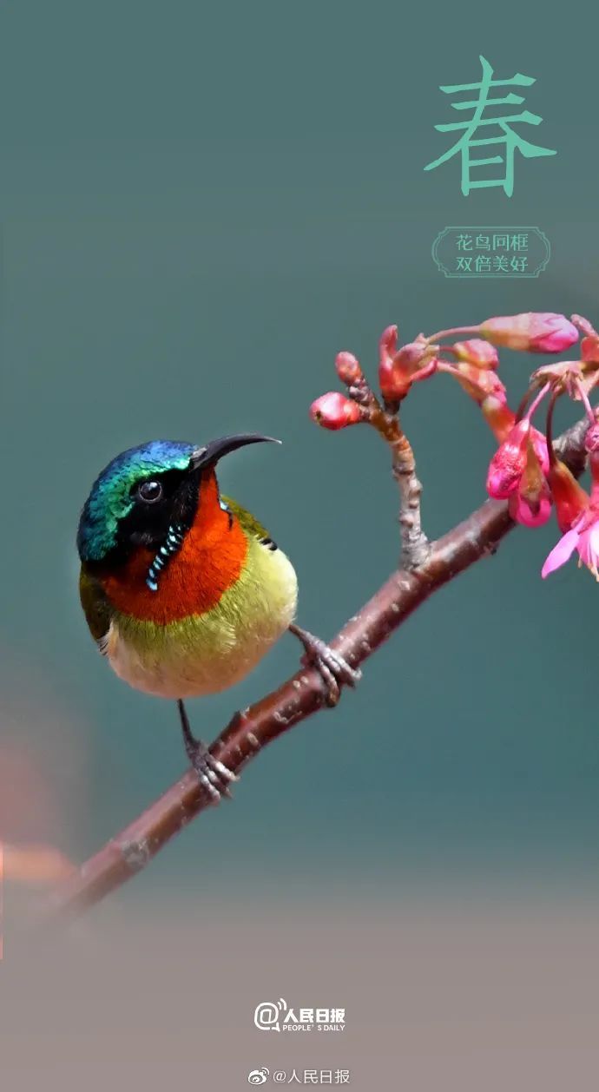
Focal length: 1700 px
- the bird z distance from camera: 23.9 centimeters
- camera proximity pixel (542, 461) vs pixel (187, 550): pixel (542, 461)
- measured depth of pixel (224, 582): 24.1 centimeters
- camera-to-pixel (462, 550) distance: 22.2 centimeters
